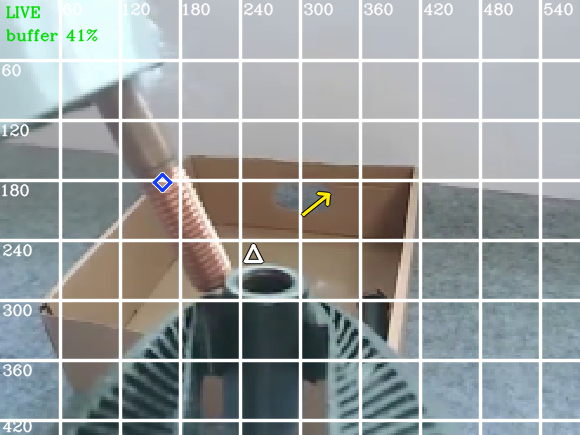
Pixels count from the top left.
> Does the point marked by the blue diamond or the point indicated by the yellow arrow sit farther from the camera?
point indicated by the yellow arrow
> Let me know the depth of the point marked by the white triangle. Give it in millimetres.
398
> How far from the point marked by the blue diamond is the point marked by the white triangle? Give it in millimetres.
296
